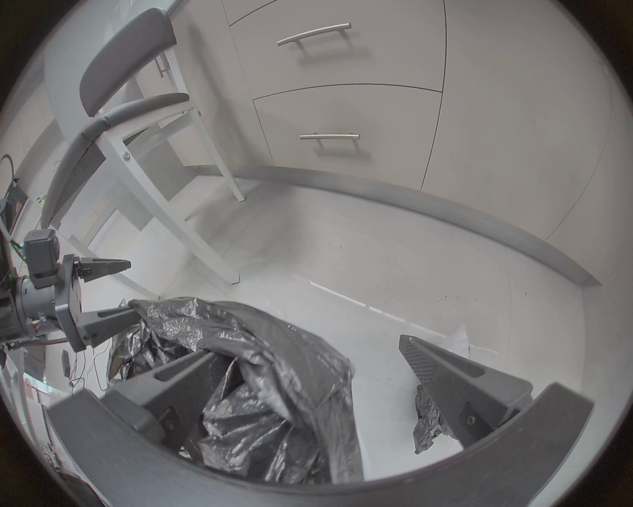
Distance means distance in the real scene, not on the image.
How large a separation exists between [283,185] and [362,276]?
0.487m

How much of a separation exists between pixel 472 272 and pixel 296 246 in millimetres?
476

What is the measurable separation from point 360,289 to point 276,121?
1.607 ft

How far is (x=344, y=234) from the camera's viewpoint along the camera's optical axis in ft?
1.526

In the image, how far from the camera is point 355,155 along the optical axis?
1.246ft

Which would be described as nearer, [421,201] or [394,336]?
[394,336]

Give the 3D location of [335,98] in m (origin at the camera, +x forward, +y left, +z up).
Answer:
(0.283, -0.040, 0.328)

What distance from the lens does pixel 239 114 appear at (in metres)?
0.406

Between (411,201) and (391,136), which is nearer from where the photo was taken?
(391,136)

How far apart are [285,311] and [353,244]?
0.783ft

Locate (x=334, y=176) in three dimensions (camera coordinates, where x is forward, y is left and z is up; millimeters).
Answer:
(533, -61, 255)

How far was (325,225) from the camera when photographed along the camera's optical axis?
0.496m

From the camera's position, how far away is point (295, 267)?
0.431 meters

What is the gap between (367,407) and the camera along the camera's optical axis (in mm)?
237

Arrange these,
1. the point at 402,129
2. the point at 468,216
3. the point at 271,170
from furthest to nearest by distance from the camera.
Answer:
the point at 271,170, the point at 468,216, the point at 402,129

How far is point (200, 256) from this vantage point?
0.322 metres

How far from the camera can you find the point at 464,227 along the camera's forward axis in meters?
0.414

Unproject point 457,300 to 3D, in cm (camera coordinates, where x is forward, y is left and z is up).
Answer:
(31.1, -32.1, -10.6)

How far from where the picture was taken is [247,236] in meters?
0.525

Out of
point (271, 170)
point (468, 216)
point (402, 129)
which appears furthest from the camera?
point (271, 170)

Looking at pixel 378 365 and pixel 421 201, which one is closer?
pixel 378 365

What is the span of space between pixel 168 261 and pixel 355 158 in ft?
2.409

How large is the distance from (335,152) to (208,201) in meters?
0.644
